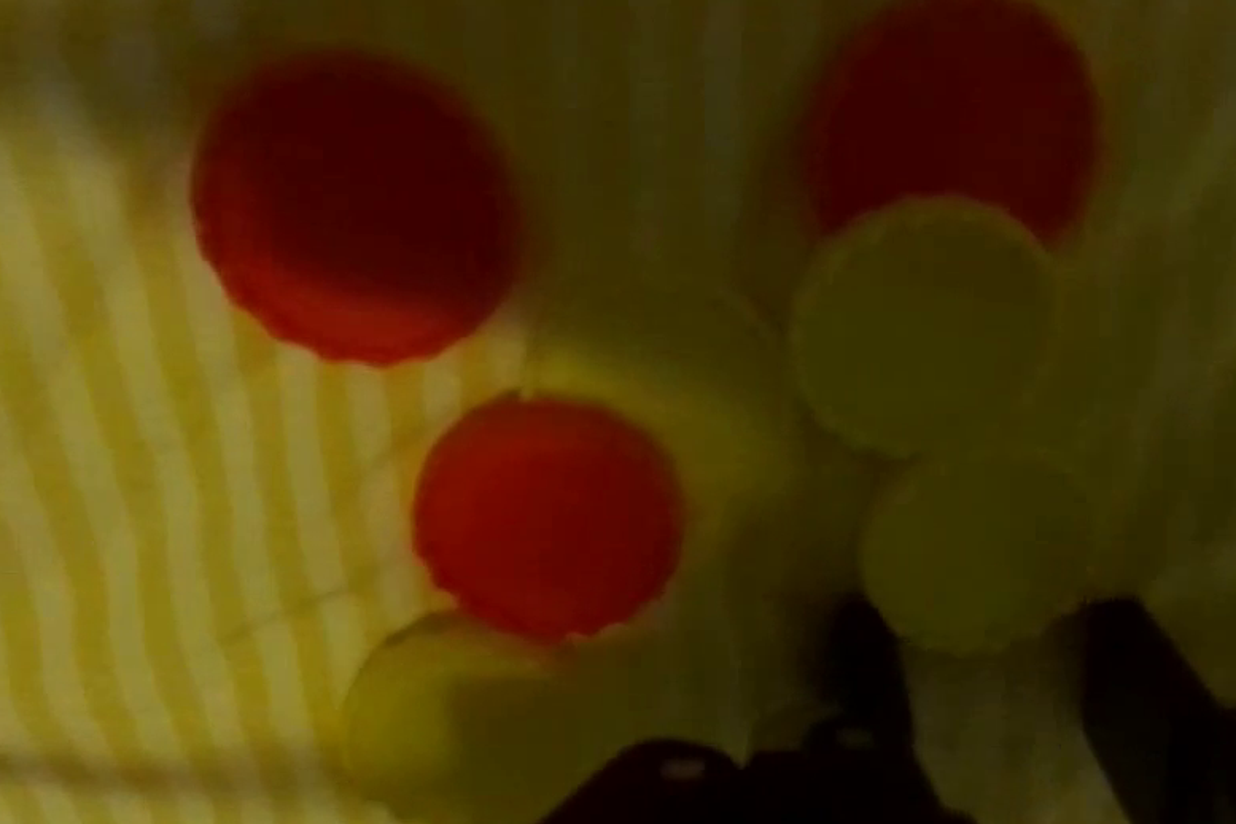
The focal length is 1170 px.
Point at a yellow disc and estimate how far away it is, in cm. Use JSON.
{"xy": [974, 546], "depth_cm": 14.2}
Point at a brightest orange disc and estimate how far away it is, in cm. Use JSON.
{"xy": [549, 516], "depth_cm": 13.3}
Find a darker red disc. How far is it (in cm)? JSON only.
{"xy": [353, 207], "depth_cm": 11.7}
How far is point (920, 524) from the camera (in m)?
0.14
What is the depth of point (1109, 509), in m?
0.14
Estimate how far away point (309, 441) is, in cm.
13.0
